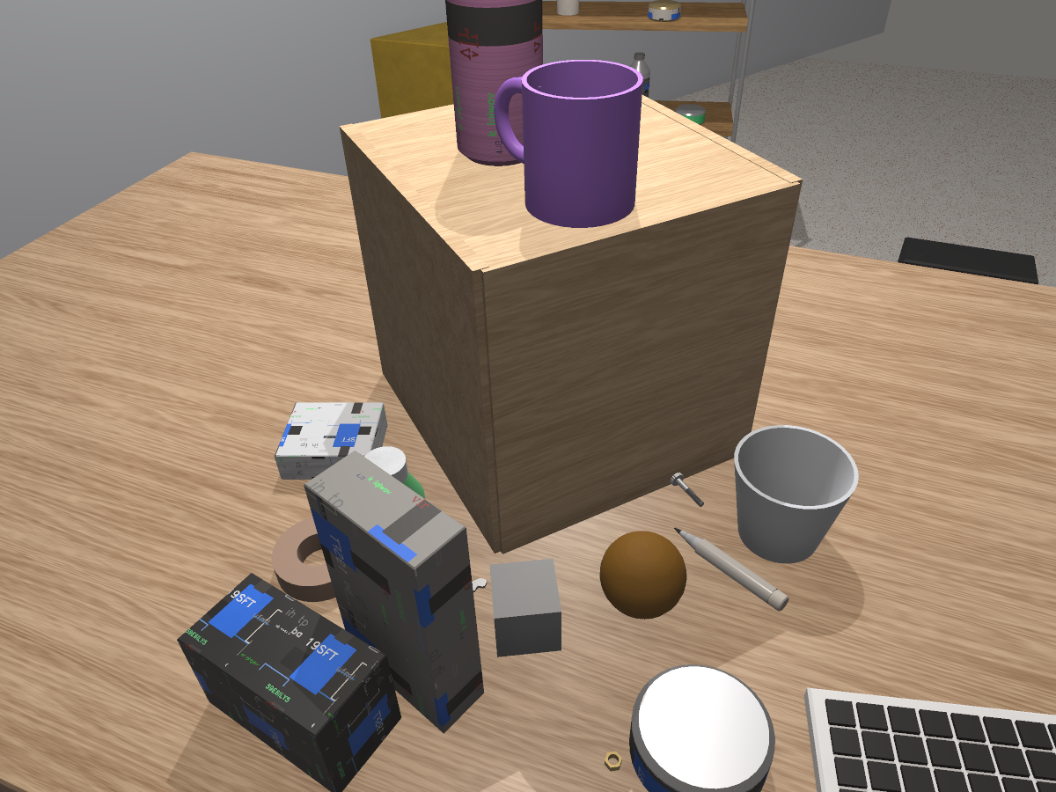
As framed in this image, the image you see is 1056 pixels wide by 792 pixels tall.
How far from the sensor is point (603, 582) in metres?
0.56

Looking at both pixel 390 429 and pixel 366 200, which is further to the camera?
pixel 390 429

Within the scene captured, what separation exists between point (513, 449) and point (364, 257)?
261mm

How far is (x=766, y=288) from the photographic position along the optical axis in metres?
0.60

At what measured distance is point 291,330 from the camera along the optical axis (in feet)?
2.88

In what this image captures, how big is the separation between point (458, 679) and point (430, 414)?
24.4 centimetres

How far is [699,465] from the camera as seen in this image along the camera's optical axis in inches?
27.09

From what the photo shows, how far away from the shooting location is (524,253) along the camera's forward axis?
0.48 meters

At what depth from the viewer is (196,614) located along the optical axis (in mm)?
592

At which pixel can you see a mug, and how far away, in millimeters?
(575, 140), 472 millimeters

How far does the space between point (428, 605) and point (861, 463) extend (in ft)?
1.43

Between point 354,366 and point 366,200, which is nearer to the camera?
point 366,200

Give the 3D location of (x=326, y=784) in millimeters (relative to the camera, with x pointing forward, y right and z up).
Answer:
(485, -122, -235)

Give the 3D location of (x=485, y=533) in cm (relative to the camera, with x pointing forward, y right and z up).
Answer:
(63.7, -3.4, -10.9)

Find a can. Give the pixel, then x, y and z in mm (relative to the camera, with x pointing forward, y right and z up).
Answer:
(700, 733), at (476, 103, -200)

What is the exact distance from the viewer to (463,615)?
47.0 centimetres

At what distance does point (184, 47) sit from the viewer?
2570 millimetres

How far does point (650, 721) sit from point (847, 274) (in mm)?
644

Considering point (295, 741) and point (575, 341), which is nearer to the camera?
point (295, 741)
